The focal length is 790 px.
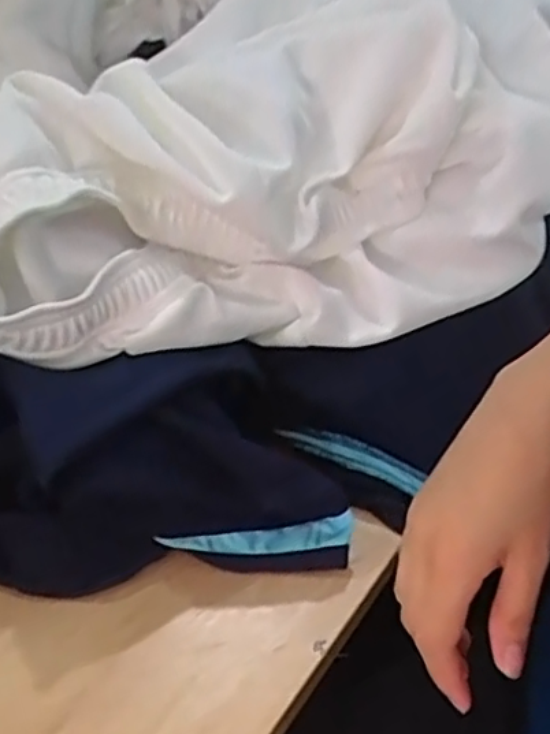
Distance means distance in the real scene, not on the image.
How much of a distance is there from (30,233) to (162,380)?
0.111 metres

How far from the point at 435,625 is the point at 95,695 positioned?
177 millimetres

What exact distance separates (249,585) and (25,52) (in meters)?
0.410

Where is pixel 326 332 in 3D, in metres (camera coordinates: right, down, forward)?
(0.033, -0.021, 0.509)

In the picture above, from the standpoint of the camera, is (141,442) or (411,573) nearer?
(411,573)

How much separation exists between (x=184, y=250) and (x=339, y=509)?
0.189m

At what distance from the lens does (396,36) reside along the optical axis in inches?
21.20

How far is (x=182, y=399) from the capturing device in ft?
1.450

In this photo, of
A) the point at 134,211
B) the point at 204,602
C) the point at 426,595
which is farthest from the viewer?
the point at 134,211

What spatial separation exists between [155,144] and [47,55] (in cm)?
15.6

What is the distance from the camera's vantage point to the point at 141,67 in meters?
0.528

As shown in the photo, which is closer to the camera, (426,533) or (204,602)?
(426,533)

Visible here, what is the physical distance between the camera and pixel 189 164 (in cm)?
48.4

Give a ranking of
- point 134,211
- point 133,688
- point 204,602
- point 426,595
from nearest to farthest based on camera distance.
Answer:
point 426,595
point 133,688
point 204,602
point 134,211

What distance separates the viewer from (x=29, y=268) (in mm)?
461

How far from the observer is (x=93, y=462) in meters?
0.409

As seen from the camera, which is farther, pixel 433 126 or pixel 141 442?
pixel 433 126

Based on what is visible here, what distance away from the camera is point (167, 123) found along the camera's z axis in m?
0.495

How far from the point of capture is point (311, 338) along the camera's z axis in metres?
0.507

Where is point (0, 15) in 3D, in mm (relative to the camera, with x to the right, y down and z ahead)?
(-187, -238, 553)

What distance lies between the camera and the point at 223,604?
44.0 centimetres

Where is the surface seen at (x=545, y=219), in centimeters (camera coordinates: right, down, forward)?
(18.8, -10.2, 56.5)

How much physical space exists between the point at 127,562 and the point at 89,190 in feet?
0.713
